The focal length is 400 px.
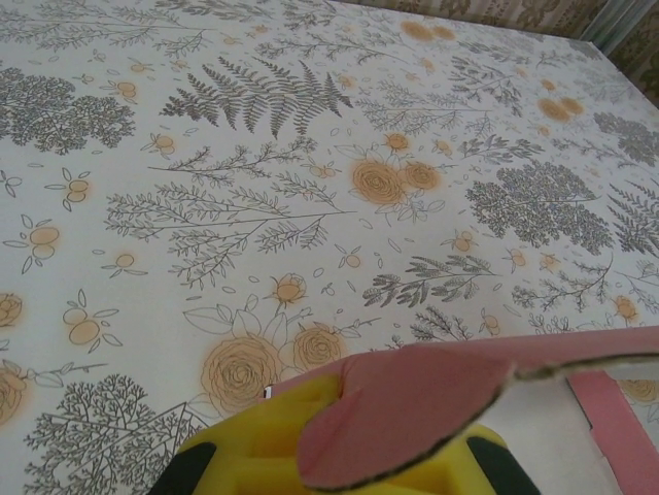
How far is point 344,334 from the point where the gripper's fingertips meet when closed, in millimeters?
135

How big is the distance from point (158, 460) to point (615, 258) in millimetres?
365

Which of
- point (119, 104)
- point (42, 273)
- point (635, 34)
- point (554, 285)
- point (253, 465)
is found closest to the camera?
point (253, 465)

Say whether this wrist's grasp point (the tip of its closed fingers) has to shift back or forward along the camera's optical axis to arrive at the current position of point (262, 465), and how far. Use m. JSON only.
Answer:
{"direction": "back", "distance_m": 0.034}

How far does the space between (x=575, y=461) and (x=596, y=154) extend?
33.7 cm

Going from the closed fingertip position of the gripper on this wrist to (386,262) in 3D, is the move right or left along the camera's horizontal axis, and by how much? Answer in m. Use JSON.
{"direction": "right", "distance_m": 0.034}

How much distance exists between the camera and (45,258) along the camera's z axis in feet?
0.672

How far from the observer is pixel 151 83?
0.297 meters

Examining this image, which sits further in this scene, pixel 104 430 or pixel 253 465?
pixel 104 430

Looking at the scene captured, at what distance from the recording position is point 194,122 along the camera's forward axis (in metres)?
0.287

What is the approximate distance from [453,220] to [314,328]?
14.6 centimetres

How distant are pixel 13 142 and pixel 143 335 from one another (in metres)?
0.148

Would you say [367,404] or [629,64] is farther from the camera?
[629,64]

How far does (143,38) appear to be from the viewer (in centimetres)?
32.2

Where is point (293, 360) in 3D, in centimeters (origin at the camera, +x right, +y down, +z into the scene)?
(-2.1, 5.9, 21.2)

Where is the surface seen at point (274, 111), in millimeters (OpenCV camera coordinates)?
(-46, -108, 317)

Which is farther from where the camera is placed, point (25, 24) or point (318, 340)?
point (25, 24)

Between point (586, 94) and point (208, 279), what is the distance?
1.729ft

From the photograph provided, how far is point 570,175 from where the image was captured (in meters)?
0.388

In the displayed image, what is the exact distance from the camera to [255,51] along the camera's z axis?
1.166ft

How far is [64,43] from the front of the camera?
29.4cm

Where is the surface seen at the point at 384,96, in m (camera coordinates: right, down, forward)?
(0.048, -0.141, 0.373)

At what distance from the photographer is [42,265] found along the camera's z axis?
0.663 ft

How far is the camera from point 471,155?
1.180 ft

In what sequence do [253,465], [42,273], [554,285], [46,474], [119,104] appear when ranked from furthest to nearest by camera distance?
[554,285] → [119,104] → [42,273] → [46,474] → [253,465]

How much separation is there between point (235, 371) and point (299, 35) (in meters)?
0.329

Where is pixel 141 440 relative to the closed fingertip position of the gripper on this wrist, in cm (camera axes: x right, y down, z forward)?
(-8.5, 5.0, 7.9)
